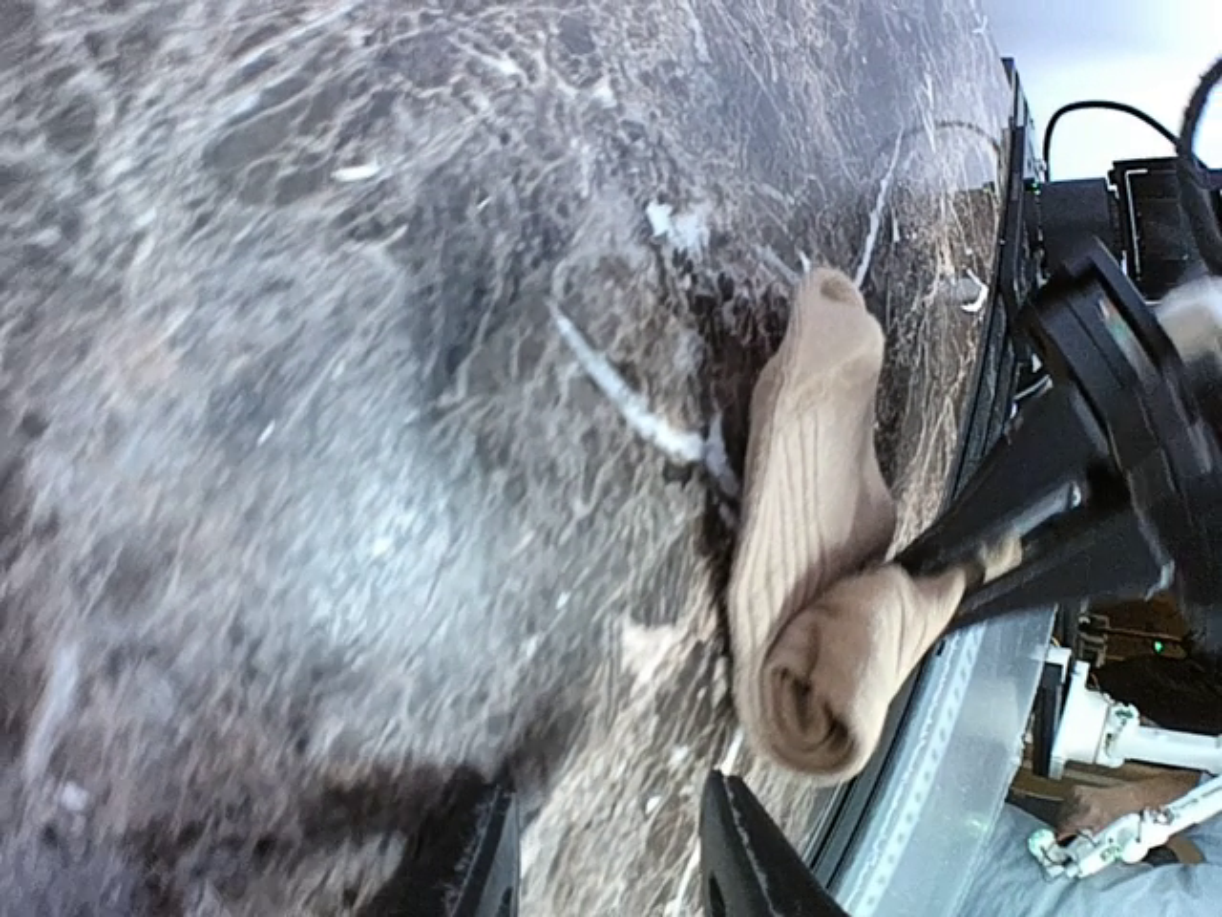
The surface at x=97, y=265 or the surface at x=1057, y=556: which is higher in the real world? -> surface at x=1057, y=556
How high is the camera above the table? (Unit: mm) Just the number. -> 77
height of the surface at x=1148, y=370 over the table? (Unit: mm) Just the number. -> 80
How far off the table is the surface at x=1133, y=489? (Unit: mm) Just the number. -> 78
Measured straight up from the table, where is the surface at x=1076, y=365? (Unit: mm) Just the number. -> 62
